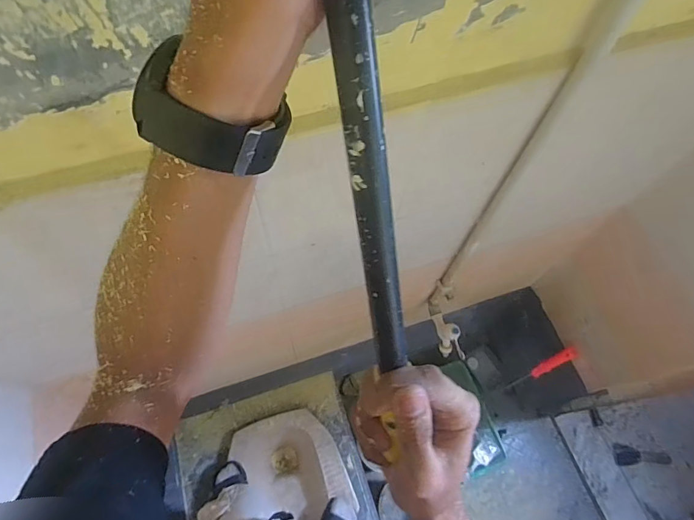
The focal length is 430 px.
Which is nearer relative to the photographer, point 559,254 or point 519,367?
point 559,254

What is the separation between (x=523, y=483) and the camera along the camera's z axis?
5.624 feet

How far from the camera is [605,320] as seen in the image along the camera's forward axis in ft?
4.013

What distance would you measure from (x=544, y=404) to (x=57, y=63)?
1718 mm

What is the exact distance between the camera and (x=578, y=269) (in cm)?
120.9

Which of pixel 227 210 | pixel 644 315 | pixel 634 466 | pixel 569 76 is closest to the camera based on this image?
pixel 227 210

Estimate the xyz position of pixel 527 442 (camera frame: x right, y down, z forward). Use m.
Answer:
(0.709, 0.721, 1.760)

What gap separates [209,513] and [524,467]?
1.360 m

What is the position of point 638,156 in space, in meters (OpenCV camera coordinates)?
(0.598, -0.213, 0.912)

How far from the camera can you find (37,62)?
0.948 feet

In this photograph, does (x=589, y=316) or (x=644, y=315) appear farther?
(x=589, y=316)

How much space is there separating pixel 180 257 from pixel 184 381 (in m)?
0.115

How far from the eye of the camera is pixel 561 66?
46.7 centimetres

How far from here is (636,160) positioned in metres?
0.914

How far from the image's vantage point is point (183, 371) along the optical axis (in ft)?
0.949

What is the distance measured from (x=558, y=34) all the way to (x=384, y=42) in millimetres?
191

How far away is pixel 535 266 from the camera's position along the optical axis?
4.287 feet

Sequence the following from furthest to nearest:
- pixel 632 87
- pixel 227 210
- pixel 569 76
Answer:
1. pixel 632 87
2. pixel 569 76
3. pixel 227 210

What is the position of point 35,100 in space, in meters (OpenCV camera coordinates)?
(-0.233, -0.119, 0.311)

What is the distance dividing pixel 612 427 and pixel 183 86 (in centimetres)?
213.3

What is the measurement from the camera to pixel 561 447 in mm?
1763

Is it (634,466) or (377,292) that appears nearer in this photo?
(377,292)

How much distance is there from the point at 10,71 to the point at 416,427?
1.169ft
